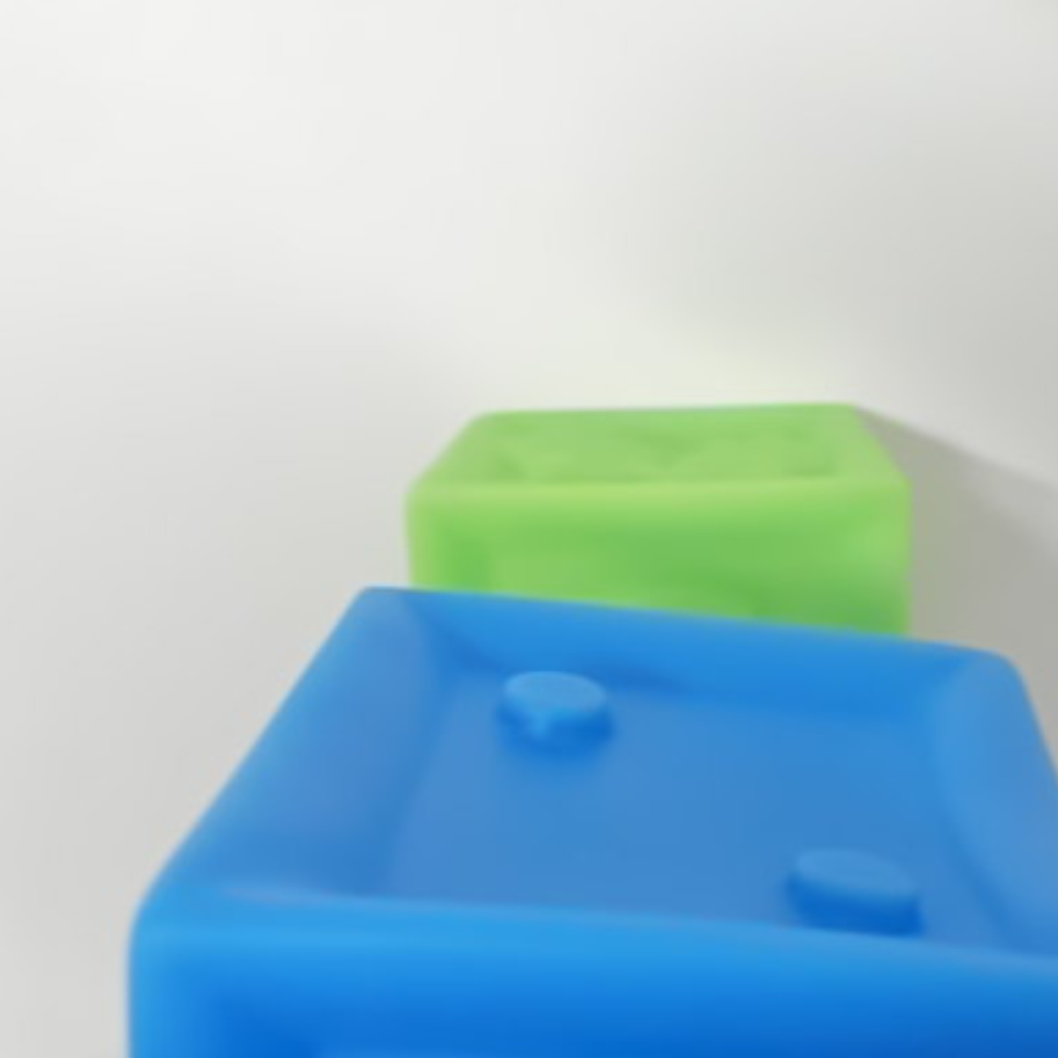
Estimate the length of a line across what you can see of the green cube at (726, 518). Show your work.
Physical size ≈ 4.9 cm
Opposite edges: (409, 518), (908, 518)
Apparent size = 908 - 409 = 499 px
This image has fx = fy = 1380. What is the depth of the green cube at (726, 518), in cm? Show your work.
Distance from the camera = focal length * physical size / apparent size = 1380 * 4.9 / 499 = 13.6 cm
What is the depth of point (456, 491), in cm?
13.7
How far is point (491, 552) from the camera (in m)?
0.136
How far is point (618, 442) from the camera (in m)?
0.169
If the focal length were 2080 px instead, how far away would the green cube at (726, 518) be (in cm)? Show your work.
Distance from the camera = focal length * physical size / apparent size = 2080 * 4.9 / 499 = 20.4 cm
